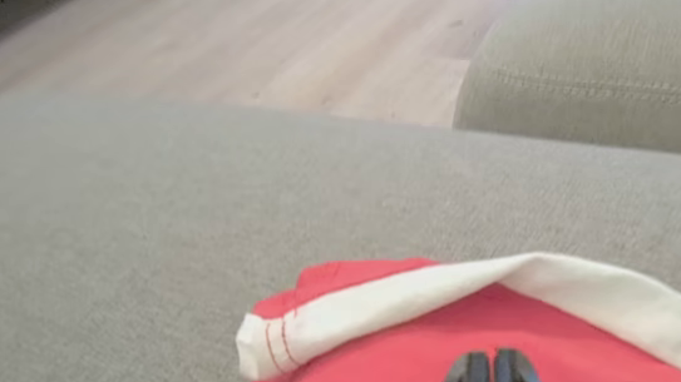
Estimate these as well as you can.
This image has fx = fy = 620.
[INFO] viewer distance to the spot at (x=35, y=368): 28.0 cm
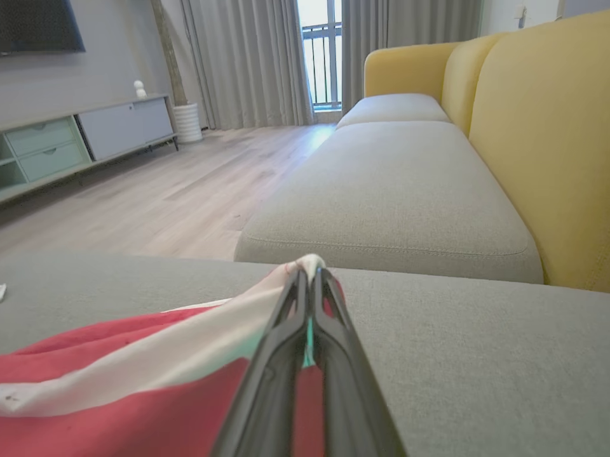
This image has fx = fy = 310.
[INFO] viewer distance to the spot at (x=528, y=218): 60.8 cm
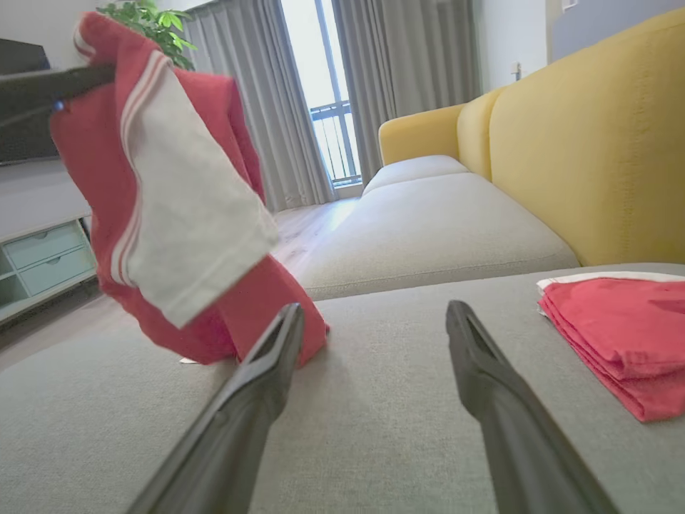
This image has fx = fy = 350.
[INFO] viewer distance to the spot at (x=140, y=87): 22.0 cm
